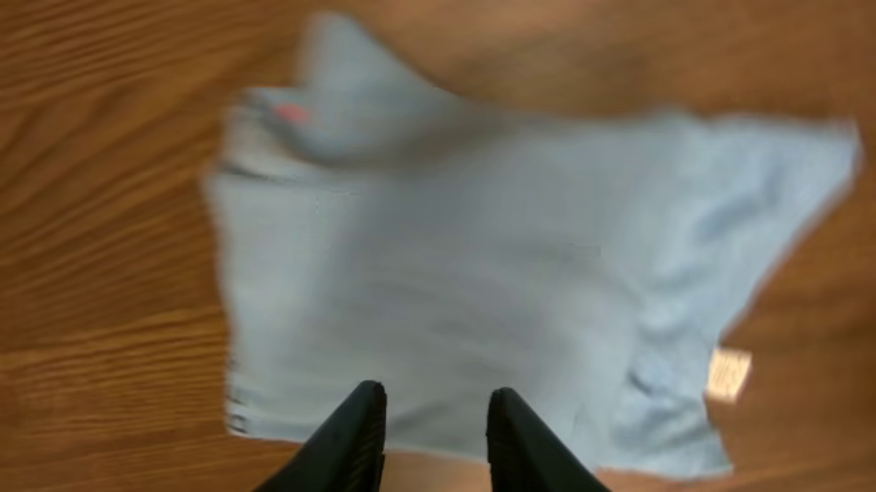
Q1. In the direction the fingers point, how far is the cloth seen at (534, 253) ahead of the jaws (centimetres)? Just the number.
A1. 12.9

Q2. pointing line of jaws within 3 centimetres of the cloth
(yes/no)
A2. no

